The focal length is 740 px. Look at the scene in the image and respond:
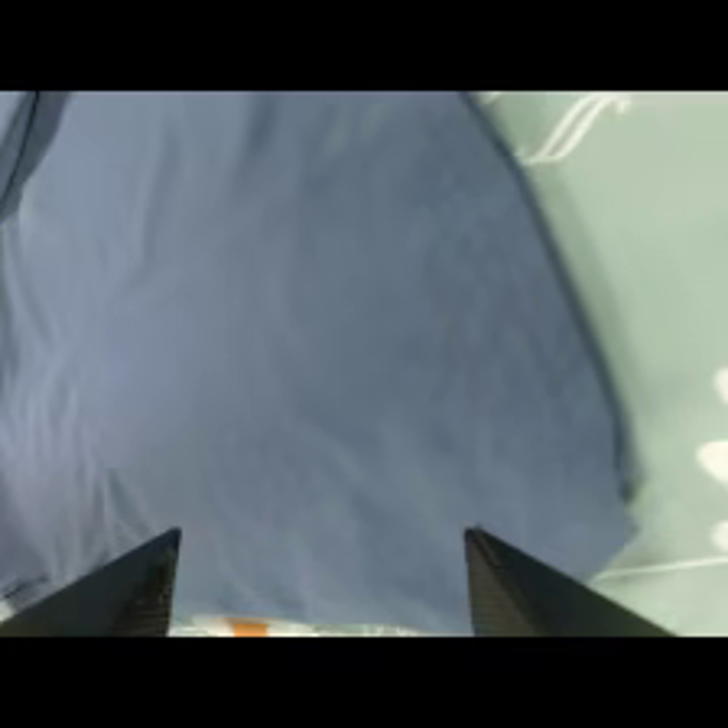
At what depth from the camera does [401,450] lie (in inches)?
10.62

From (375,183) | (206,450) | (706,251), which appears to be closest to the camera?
(706,251)

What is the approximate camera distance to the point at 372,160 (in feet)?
0.793

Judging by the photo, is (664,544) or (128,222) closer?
(664,544)

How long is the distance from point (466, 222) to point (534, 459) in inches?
2.98

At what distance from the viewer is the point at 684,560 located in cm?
20.6

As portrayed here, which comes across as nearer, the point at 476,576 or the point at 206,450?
the point at 476,576

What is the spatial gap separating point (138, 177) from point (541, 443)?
216 millimetres

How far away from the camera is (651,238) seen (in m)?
0.187

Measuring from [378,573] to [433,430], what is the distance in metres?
0.073

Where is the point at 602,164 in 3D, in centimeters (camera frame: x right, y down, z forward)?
(7.3, -6.1, 19.0)

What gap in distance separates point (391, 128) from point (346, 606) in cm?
18.9

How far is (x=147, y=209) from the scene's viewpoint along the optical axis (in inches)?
13.26

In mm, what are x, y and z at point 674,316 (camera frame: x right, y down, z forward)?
(90, -22, 187)

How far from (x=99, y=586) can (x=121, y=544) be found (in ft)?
0.868

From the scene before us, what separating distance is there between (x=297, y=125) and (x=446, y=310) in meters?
0.085

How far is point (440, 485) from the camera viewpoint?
0.261 m

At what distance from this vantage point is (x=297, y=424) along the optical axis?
0.988 feet

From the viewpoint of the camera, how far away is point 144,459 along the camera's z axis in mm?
377

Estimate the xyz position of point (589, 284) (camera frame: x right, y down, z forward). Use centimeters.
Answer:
(7.4, -3.3, 20.2)

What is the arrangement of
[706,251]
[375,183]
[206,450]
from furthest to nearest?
[206,450] → [375,183] → [706,251]

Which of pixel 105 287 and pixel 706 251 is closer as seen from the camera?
pixel 706 251

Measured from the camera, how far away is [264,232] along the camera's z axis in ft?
0.944
